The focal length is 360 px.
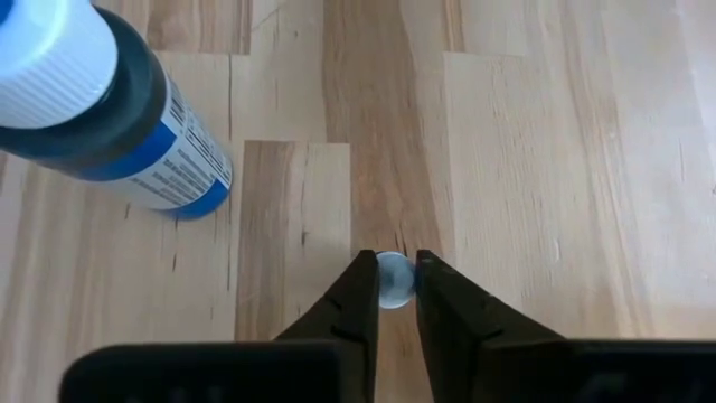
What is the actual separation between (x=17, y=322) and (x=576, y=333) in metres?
0.208

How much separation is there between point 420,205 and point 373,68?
6.3 centimetres

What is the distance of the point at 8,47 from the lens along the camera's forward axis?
4.9 cm

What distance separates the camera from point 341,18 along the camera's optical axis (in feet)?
0.523

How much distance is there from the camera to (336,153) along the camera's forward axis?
148 millimetres

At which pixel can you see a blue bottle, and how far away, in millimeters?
(106, 118), 65 millimeters

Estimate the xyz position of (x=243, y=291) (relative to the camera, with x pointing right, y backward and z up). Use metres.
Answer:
(-0.045, -0.134, -0.033)

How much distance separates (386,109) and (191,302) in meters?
0.108

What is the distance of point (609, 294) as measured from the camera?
15.1 cm

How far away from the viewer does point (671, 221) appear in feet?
0.526

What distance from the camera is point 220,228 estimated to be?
0.450 ft

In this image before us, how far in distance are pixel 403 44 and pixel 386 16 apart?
0.050ft

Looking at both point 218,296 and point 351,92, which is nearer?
point 218,296

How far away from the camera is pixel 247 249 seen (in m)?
0.137

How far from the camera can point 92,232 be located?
0.132 metres

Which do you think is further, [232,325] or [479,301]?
[232,325]

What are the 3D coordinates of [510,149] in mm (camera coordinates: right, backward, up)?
(64, -157, 23)
